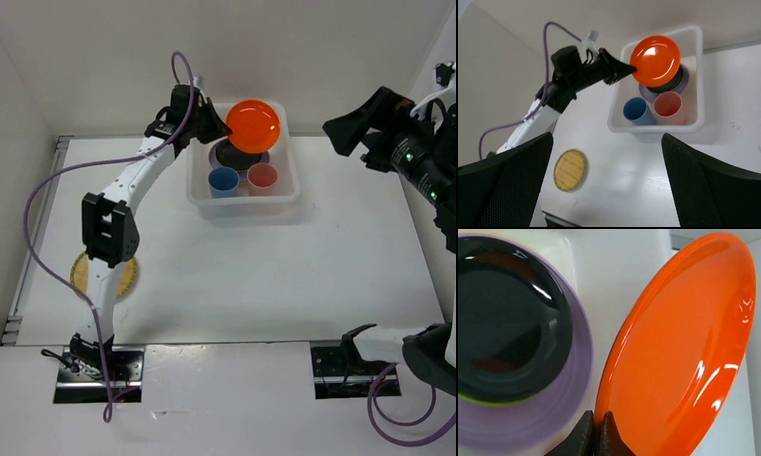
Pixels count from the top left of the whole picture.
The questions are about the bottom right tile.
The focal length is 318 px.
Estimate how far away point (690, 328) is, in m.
0.201
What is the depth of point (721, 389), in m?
0.235
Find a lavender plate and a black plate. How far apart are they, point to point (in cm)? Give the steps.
Lavender plate: pixel (474, 425), depth ≈ 28.5 cm
Black plate: pixel (486, 316), depth ≈ 28.9 cm
Difference across the image ≈ 9.9 cm
Depth difference = 28.9 - 28.5 = 0.4 cm
Total distance = √(difference across the image² + depth difference²) = √(9.9² + 0.4²) = 9.9 cm
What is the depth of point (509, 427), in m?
0.301
